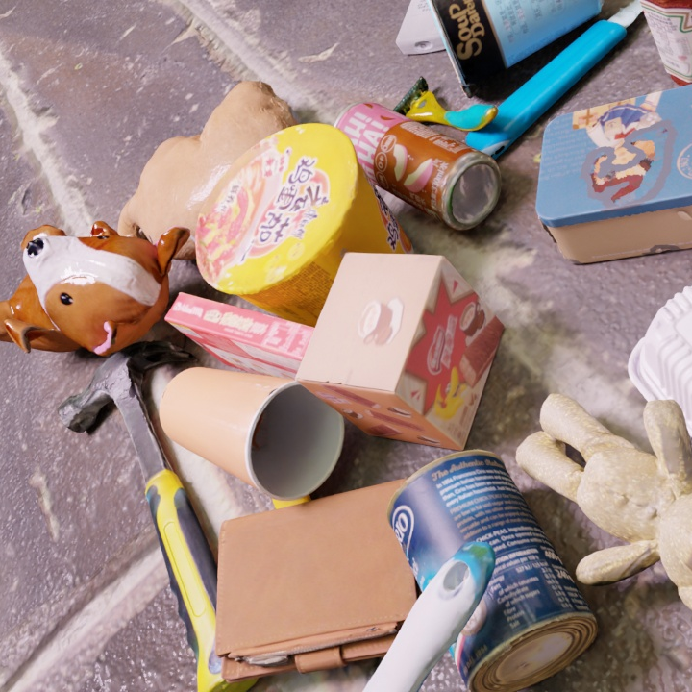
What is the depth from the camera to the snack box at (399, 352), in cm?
56.2
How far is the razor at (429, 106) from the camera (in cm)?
67.9
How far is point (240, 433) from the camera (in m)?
0.560
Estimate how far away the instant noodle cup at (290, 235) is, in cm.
63.9
